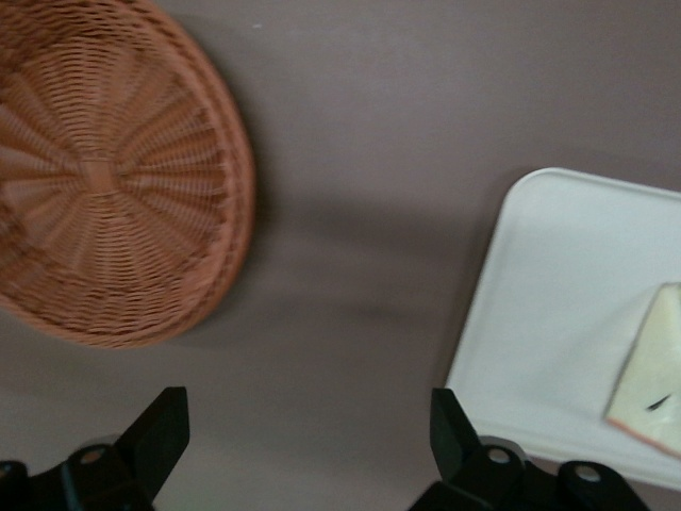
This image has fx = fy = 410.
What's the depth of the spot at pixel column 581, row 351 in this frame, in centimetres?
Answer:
37 cm.
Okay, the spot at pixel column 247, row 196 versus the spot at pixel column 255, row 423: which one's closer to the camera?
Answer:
The spot at pixel column 247, row 196.
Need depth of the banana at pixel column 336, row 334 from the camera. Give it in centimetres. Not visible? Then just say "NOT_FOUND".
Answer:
NOT_FOUND
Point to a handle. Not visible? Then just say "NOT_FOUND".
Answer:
NOT_FOUND
